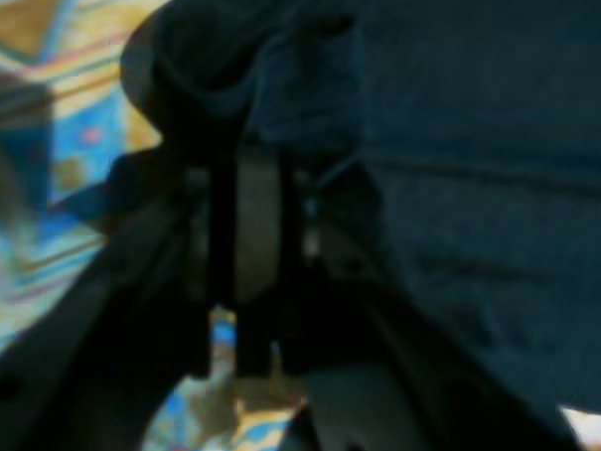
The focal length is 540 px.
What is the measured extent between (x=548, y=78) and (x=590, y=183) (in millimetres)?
31

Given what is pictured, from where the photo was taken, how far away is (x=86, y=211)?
0.128m

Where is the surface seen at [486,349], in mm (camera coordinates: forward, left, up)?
(161, -53, -35)

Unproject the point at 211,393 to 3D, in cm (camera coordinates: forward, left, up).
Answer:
(14.5, 2.5, -4.6)

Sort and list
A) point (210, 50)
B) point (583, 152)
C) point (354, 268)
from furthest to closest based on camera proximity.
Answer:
point (583, 152), point (210, 50), point (354, 268)

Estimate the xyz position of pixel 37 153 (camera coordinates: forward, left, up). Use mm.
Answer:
(122, 62, 17)

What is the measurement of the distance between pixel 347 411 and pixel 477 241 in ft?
0.271

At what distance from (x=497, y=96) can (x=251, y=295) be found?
0.282 feet

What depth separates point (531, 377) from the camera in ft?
0.548

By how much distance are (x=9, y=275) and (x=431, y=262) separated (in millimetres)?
109

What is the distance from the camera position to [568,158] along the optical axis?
150 millimetres

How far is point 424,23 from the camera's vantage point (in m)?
0.133

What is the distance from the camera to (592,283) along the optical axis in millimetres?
163

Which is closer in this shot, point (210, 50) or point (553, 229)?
point (210, 50)

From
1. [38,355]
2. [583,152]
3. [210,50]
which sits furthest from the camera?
[583,152]

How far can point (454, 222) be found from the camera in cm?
14.9

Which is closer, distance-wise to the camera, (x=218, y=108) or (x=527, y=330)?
(x=218, y=108)

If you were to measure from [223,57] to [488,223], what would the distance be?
83mm

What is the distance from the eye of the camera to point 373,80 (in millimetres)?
133

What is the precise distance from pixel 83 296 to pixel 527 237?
0.122 meters

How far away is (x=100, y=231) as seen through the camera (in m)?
0.129

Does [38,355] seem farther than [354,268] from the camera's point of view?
No

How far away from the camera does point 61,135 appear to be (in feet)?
0.403
